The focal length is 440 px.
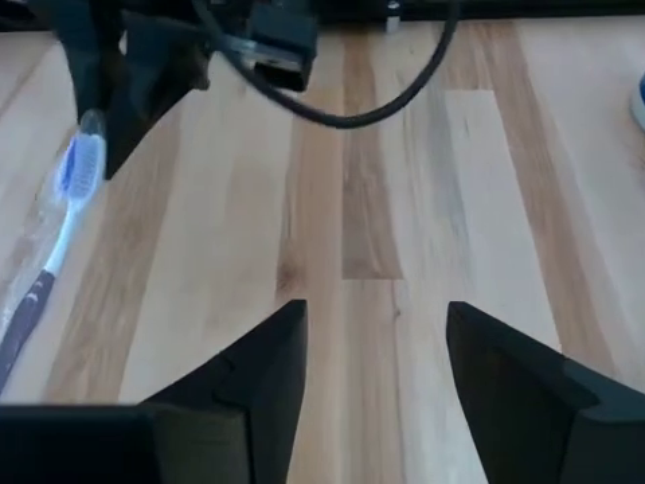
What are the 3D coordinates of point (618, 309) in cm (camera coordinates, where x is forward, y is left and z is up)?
(26.5, -18.6, -4.3)

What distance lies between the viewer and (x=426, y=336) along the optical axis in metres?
0.264

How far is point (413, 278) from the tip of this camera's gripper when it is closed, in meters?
0.183

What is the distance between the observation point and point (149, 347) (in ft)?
0.891

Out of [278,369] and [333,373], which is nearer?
[278,369]

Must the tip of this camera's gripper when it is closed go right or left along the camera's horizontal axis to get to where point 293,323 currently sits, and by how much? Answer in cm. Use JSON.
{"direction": "left", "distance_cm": 2.0}

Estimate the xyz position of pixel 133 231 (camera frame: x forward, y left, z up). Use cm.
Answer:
(31.9, 13.6, 0.7)

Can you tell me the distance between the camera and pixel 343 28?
0.433 meters

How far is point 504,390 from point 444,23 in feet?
1.440

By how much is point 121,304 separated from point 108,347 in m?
0.029

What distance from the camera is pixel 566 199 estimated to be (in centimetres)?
31.1

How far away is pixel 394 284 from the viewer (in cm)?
28.4

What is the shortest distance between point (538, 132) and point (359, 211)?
0.166 metres

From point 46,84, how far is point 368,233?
1.118 feet

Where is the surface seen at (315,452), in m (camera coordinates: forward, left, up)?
(0.234, 0.004, -0.114)

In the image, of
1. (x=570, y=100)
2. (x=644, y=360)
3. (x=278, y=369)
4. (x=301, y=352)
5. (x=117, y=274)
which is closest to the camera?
(x=278, y=369)

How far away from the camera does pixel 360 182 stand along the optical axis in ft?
1.085

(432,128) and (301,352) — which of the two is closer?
(301,352)

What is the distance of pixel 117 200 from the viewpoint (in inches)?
13.18

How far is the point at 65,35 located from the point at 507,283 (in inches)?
10.91

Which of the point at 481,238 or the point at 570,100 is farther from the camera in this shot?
the point at 570,100

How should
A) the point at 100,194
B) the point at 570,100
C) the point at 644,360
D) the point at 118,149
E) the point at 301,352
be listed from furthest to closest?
the point at 570,100 → the point at 100,194 → the point at 644,360 → the point at 118,149 → the point at 301,352

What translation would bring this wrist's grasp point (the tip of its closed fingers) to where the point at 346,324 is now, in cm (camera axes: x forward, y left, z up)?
(16.3, -0.1, -3.3)

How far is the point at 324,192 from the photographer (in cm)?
32.7

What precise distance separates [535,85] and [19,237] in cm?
43.4

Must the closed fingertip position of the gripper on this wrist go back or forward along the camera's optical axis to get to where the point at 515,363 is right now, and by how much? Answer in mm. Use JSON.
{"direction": "back", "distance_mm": 38}

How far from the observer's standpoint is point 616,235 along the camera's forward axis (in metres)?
0.292
